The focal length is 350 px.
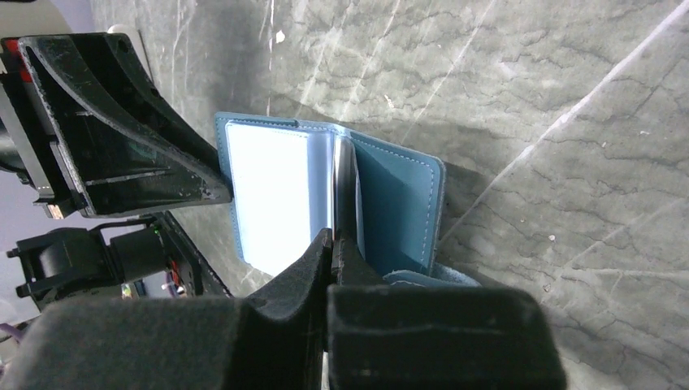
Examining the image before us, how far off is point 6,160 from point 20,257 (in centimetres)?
23.1

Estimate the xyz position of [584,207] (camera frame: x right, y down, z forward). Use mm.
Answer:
(70, 4, 104)

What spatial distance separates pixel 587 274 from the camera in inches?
4.25

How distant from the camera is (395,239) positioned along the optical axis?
5.94 inches

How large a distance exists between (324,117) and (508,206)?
4.00 inches

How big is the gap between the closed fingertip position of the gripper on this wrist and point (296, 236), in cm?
5.7

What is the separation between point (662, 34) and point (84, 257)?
50.1cm

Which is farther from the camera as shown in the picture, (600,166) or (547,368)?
(600,166)

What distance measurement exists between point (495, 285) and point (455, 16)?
9.8 cm

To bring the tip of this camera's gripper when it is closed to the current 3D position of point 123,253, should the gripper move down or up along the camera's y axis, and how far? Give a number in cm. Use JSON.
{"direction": "down", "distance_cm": 5.4}

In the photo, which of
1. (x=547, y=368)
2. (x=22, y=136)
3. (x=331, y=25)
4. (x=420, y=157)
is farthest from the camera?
(x=22, y=136)

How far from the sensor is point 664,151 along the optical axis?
0.088 m

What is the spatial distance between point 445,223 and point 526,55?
0.067 meters

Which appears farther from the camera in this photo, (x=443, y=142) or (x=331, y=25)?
(x=331, y=25)

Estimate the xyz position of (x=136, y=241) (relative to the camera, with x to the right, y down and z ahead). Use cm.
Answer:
(-27.1, 6.1, 44.1)

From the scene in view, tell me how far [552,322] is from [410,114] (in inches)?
3.59

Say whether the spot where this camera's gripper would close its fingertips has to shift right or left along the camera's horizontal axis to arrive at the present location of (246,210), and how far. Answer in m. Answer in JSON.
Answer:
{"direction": "left", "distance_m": 0.059}

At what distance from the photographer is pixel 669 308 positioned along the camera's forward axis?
0.095 metres

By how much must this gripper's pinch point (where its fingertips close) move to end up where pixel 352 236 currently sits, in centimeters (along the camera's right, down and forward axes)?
(0.6, 0.1, 1.3)

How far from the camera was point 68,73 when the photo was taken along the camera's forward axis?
0.585 ft

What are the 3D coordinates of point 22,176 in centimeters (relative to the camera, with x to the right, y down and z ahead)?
(-20.8, -1.1, 22.1)

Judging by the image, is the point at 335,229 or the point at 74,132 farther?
the point at 74,132

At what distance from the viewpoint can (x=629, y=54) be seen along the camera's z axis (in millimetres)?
89

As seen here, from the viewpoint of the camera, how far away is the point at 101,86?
7.52 inches

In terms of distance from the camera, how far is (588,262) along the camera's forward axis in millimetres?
107

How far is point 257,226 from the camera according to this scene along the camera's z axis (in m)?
0.218

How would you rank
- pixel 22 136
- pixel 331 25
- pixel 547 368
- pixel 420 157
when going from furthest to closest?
1. pixel 22 136
2. pixel 331 25
3. pixel 420 157
4. pixel 547 368
